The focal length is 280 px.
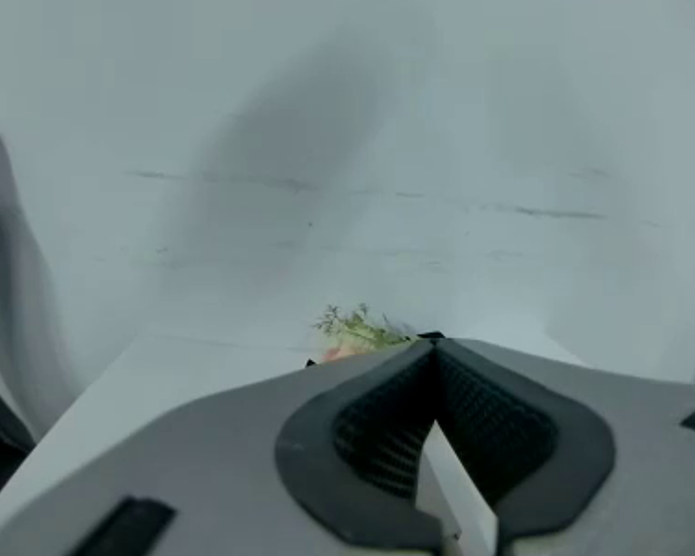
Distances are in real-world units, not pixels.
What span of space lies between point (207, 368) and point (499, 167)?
2.393ft

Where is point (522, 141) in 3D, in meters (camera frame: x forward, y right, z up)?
(0.444, 0.350, 0.271)

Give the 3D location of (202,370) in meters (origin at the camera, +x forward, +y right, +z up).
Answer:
(0.599, -0.305, -0.200)

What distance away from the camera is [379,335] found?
19.13 inches

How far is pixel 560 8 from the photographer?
0.316 m

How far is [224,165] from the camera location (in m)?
0.463

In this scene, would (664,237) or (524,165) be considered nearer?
(524,165)

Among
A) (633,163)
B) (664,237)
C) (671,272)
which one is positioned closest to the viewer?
(633,163)

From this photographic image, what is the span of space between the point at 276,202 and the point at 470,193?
1.192ft

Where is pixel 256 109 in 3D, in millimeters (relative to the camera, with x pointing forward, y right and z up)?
(430, -172, 275)

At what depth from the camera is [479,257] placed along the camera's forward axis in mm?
531

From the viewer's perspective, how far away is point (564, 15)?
12.72 inches

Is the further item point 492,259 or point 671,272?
point 671,272

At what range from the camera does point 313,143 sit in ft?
1.481

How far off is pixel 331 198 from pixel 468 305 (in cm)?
36.0

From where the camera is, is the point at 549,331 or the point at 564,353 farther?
the point at 549,331

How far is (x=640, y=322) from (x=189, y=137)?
1347 mm

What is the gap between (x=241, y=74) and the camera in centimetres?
40.7

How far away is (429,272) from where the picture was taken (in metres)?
0.539

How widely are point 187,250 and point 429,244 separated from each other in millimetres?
453

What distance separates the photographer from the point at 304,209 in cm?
49.2

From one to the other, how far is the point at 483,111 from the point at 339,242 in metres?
0.380

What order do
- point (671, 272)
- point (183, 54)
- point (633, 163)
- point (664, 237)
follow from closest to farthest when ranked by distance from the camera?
1. point (183, 54)
2. point (633, 163)
3. point (664, 237)
4. point (671, 272)
